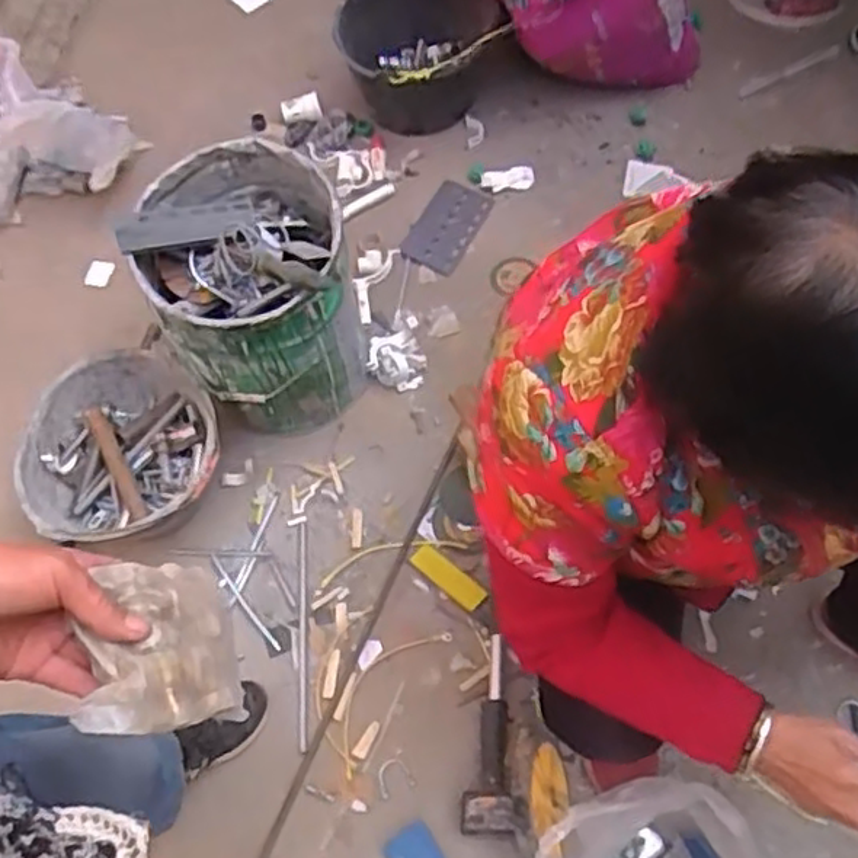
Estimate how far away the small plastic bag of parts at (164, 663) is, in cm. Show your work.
Opposite edges: (146, 564), (146, 734)
True span ≈ 9.5 cm
Span in the image = 734 - 564 = 170 px
Focal length ≈ 870 px
Depth = focal length · true span / span in the image = 870 · 9.5 / 170 = 48.6 cm
